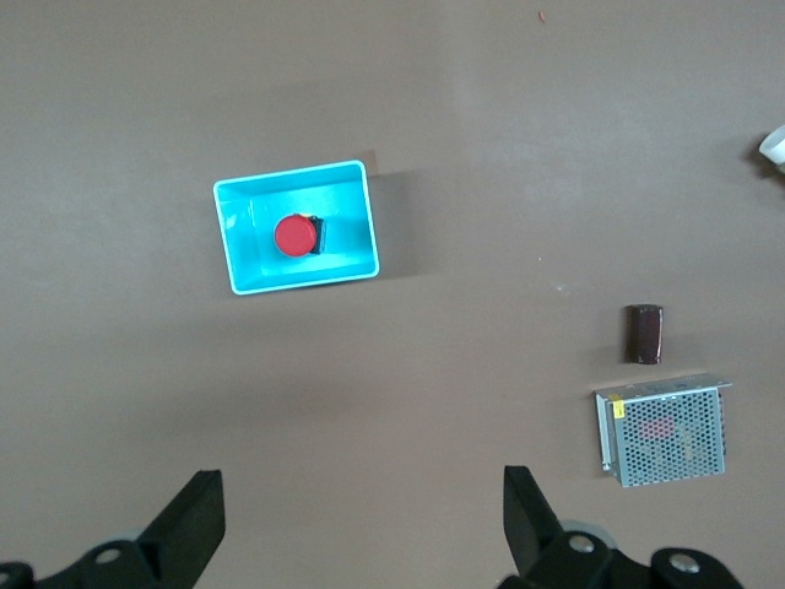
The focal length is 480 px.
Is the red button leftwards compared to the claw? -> Yes.
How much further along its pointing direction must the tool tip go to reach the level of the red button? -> ~28.3 centimeters.
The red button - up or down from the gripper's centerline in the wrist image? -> Up.
